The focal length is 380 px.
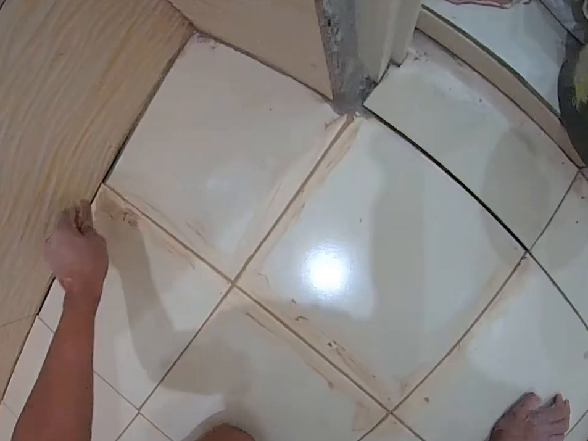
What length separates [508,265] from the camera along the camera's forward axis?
18.54 inches

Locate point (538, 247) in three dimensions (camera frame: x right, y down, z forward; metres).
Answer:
(0.352, 0.021, 0.456)

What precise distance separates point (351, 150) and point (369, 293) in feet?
0.623

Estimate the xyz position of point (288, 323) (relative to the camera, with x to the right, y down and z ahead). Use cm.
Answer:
(-0.5, 14.2, 51.5)

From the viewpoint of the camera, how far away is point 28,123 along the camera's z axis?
34.0 centimetres

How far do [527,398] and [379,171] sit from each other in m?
0.403

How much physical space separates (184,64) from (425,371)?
0.552 metres

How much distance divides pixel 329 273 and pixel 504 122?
1.073ft

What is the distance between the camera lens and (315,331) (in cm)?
51.1

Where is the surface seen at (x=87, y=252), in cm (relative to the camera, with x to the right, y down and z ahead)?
(-24.3, 3.3, 40.3)

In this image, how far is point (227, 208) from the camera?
523 millimetres

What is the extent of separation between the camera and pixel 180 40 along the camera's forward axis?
49.4 centimetres

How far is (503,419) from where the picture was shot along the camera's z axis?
1.508ft

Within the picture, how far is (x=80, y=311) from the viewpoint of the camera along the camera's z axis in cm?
37.2

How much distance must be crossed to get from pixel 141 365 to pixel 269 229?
0.312 metres

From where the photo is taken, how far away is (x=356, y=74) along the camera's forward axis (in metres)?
0.461

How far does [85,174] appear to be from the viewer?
501mm

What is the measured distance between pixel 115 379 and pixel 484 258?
2.029 ft
